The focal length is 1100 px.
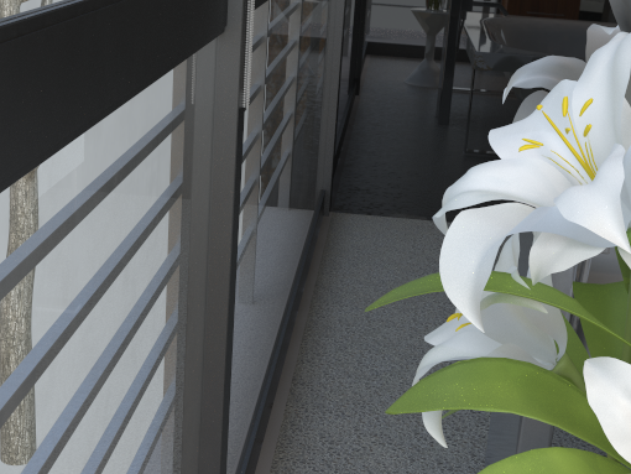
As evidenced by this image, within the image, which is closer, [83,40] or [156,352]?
[83,40]

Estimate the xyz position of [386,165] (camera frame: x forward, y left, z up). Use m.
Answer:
(4.13, -0.27, 0.27)

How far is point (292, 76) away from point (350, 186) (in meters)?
0.77

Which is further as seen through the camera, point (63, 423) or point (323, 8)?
point (323, 8)

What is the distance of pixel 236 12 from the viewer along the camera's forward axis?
4.48 feet

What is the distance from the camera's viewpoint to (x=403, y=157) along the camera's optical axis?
4117 millimetres

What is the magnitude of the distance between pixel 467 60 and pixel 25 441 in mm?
5574

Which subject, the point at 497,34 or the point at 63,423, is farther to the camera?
the point at 497,34

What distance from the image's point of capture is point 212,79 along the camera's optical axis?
224cm

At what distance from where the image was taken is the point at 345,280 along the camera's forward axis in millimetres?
3471

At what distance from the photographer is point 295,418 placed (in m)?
2.54

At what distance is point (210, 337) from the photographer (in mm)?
1497

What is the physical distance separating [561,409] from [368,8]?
3.37 m

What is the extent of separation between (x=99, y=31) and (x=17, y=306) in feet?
25.2

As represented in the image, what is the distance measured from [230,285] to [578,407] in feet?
2.61

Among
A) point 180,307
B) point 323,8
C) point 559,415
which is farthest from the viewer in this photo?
point 323,8

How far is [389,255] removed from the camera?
12.3 ft

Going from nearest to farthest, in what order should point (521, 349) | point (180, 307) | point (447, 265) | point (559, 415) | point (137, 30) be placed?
point (447, 265) < point (559, 415) < point (521, 349) < point (137, 30) < point (180, 307)

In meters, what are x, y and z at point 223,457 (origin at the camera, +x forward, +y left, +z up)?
(1.57, 0.13, -0.31)

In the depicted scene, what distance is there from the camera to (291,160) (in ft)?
11.9

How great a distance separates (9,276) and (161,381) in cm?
190

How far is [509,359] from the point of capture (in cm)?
75

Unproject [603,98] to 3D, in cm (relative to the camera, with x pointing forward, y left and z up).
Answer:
(69, -18, 9)
